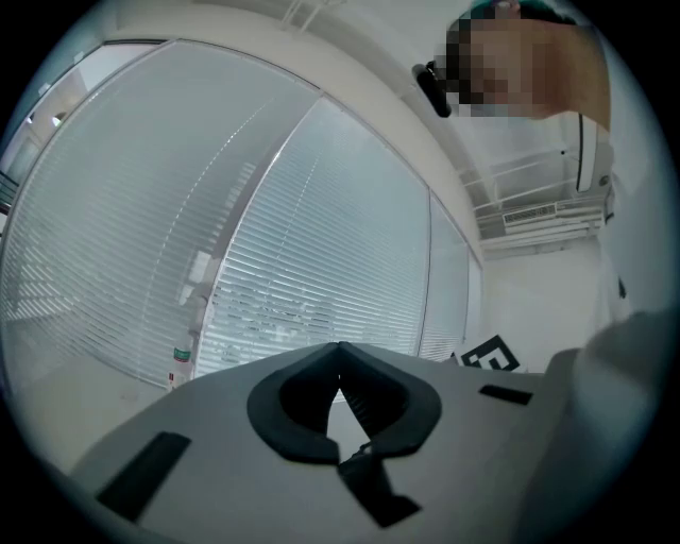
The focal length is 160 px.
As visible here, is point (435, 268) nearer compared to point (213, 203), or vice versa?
point (213, 203)

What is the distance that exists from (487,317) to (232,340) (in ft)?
11.93

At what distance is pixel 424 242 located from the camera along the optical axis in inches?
41.85

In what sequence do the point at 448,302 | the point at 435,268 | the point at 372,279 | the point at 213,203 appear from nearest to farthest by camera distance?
the point at 213,203 < the point at 372,279 < the point at 435,268 < the point at 448,302

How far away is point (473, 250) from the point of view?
6.686ft

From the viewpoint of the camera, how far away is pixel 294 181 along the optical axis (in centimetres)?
56.2

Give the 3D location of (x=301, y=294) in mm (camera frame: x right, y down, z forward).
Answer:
(-136, 84, 544)

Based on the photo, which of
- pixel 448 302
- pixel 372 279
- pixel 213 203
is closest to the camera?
pixel 213 203

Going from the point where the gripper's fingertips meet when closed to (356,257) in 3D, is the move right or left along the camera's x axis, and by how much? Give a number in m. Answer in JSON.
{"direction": "right", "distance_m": 0.062}

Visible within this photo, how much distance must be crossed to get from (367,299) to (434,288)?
677 millimetres

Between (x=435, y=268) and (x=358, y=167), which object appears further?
(x=435, y=268)

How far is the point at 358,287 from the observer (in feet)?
2.25

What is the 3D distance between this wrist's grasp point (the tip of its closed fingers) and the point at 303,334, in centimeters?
47.4

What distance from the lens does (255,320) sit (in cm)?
44.9

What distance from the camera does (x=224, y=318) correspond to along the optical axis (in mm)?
398

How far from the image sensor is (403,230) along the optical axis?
0.93m

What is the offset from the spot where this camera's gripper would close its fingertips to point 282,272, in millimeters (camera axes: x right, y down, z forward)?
(-202, -48, 403)

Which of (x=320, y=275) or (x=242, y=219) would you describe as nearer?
(x=242, y=219)

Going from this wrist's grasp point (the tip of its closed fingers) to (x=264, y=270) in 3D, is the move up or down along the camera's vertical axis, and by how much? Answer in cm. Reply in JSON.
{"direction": "up", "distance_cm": 5.5}

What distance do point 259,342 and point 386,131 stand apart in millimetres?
1536

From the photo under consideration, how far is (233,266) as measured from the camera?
0.43 m

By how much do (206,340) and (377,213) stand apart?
2.926ft

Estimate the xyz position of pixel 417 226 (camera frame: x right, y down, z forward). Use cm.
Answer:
(53.1, -30.6, 103.0)

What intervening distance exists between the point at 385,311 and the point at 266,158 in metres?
0.85

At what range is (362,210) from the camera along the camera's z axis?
2.457ft

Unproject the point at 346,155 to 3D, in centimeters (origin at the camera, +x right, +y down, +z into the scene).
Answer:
(3.3, -60.2, 73.0)

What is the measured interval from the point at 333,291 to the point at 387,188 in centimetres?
70.8
